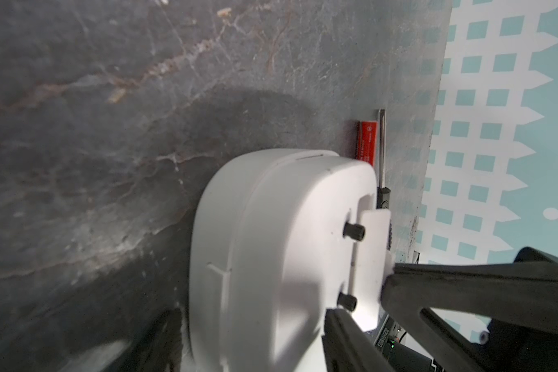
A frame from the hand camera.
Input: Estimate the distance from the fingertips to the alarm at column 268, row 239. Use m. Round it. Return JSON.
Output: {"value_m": 0.04}
